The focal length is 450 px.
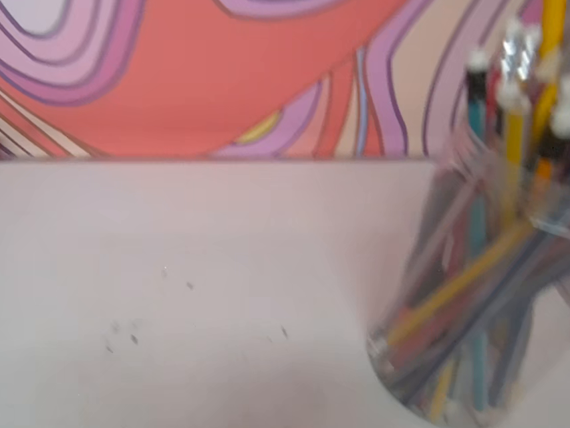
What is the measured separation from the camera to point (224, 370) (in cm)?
26.7

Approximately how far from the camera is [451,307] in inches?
8.83

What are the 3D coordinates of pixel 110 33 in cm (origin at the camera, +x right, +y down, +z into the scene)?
(-15.6, -14.9, 38.0)

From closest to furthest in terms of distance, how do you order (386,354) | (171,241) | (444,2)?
(386,354) < (171,241) < (444,2)

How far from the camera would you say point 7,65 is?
37.4 centimetres

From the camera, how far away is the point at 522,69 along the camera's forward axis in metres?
0.205

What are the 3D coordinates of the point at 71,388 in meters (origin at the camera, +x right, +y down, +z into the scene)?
(-0.125, 0.095, 0.241)

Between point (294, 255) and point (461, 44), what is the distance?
0.830ft

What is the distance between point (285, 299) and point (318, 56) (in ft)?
0.740

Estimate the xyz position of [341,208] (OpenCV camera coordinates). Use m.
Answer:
(0.043, -0.004, 0.399)

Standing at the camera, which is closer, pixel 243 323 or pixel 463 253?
pixel 463 253

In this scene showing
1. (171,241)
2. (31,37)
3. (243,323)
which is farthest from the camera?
(31,37)

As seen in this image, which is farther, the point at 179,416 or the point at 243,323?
the point at 243,323

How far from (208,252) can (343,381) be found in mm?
129

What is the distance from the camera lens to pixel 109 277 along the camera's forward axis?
30.5cm

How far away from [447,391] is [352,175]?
21.9cm

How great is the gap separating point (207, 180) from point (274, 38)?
0.133m

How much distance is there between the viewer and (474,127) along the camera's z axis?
0.643 feet

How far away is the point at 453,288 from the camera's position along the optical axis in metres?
0.218

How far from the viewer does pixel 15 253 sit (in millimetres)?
306

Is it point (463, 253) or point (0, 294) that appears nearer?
point (463, 253)

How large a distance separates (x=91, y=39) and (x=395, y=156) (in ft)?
1.057

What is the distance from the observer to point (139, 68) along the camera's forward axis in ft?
1.320
